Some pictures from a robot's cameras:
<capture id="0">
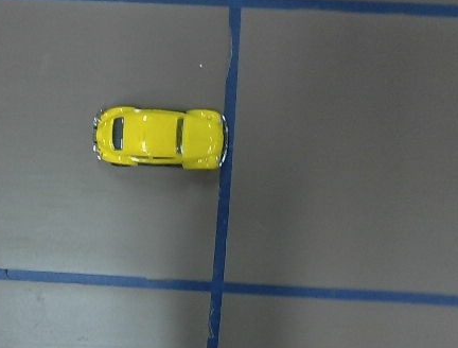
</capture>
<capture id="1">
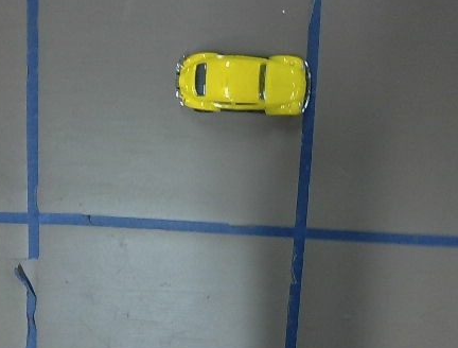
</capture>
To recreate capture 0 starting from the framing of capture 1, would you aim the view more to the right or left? Right.
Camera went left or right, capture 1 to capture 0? Right.
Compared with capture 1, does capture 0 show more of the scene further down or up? Up.
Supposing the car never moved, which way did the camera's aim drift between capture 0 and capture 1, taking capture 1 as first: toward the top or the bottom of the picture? The top.
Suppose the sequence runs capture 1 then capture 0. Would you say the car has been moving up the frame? No.
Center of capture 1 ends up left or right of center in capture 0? Left.
